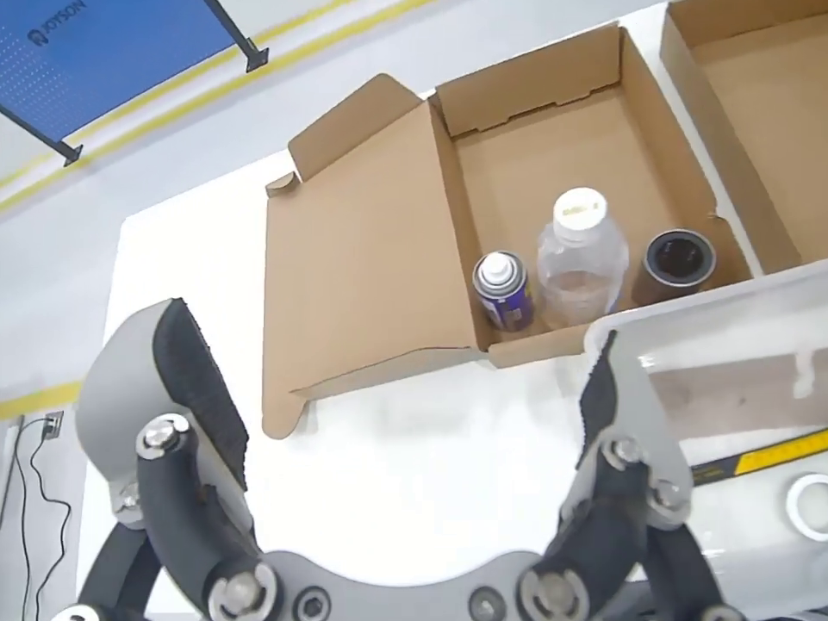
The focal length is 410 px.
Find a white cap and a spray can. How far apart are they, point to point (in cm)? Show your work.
White cap: pixel (582, 208), depth: about 23.9 cm
Spray can: pixel (501, 286), depth: about 33.4 cm
Gap in the image plane: about 4.8 cm
Depth gap = 33.4 - 23.9 = 9.5 cm
Total distance = sqrt(gap in the image plane^2 + depth gap^2) = sqrt(4.8^2 + 9.5^2) = 10.6 cm
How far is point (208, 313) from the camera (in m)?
0.562
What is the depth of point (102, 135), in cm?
248.1
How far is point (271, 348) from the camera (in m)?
0.497
